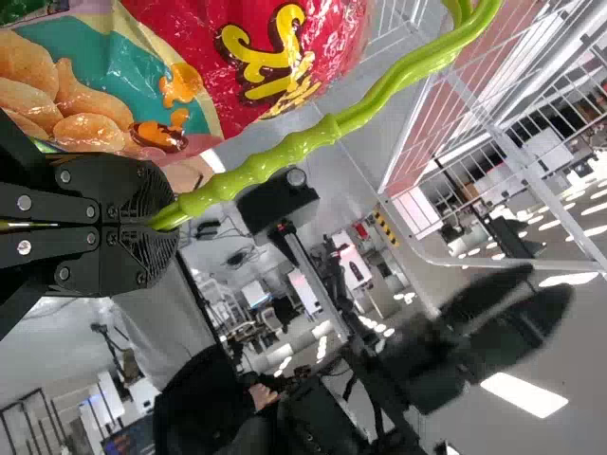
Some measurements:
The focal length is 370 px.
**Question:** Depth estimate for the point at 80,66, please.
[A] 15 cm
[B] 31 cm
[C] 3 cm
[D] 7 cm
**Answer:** A

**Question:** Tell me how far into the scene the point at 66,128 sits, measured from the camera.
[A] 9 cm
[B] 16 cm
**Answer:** B

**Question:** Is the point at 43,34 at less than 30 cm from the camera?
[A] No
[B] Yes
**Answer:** B

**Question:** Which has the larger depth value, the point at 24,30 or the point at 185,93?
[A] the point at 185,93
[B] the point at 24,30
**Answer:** A

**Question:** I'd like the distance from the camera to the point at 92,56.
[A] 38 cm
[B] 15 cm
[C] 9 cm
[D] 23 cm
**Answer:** B

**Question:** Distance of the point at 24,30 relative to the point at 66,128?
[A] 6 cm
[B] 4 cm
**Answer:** B

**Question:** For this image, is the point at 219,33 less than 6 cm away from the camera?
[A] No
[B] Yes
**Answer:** A

